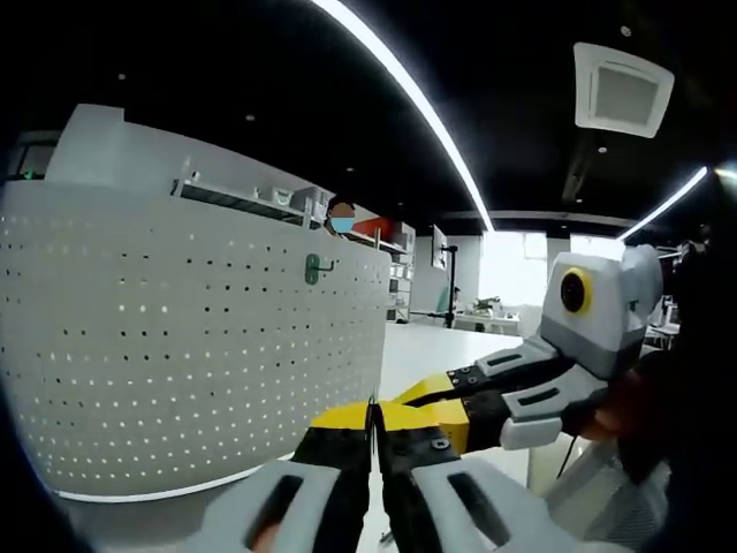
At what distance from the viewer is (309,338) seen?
1.152ft

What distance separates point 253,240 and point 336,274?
15.5 cm

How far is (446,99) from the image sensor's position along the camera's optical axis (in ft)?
6.194

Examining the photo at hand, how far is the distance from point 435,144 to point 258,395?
3.302m

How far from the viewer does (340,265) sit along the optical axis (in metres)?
0.397

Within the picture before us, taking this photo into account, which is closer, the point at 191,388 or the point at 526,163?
the point at 191,388

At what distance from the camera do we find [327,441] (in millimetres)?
72

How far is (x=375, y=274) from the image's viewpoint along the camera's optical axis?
1.579 feet

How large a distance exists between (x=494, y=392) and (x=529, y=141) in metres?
3.395

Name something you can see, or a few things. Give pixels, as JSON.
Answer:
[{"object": "person", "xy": [342, 216]}]

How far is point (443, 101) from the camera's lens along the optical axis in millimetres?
1928

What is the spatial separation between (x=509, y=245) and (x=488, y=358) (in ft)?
19.110

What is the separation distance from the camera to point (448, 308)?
7.112ft

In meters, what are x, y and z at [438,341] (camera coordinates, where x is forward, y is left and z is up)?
(1.402, -0.401, -0.331)

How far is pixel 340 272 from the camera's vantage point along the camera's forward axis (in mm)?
398

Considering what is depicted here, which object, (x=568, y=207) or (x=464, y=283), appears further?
(x=464, y=283)

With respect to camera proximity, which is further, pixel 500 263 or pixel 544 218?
pixel 500 263

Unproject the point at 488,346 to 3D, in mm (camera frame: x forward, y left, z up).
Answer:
(1291, -692, -352)
